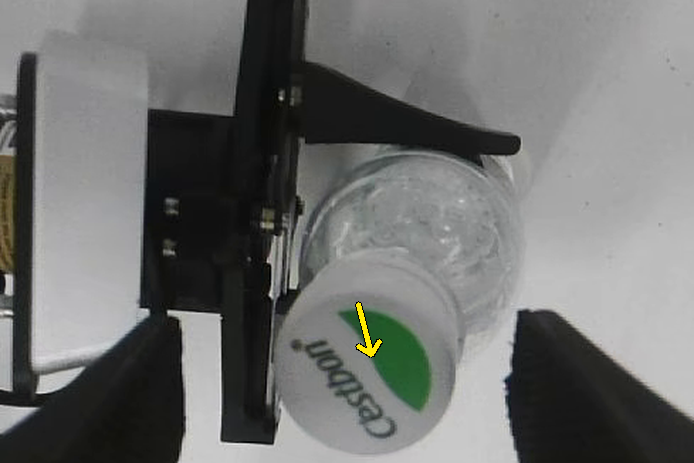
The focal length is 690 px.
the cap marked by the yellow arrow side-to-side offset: Right by 0.3 centimetres
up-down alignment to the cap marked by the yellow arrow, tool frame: Up by 1.0 centimetres
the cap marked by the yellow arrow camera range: 10.7 centimetres
